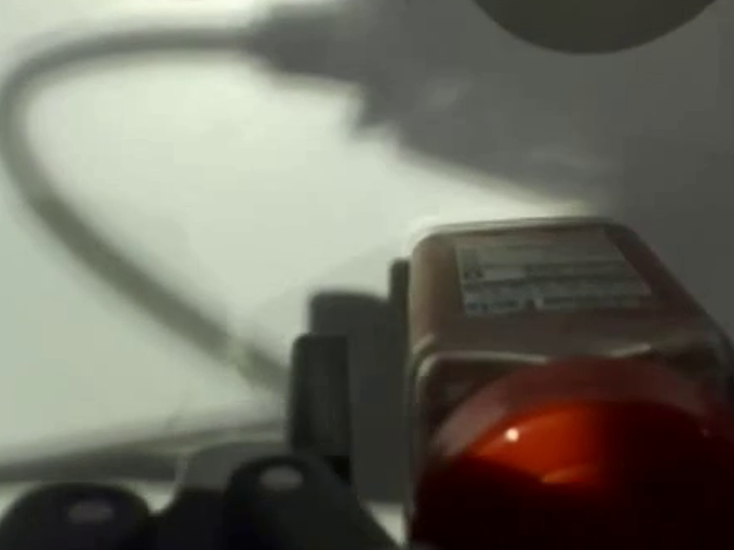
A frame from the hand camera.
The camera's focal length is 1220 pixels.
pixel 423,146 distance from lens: 23.3 centimeters
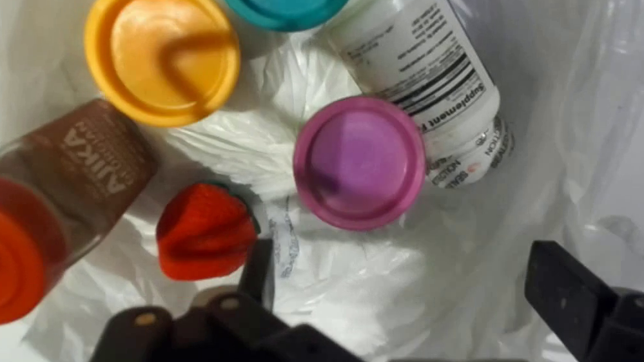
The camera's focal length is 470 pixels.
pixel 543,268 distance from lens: 15.0 centimeters
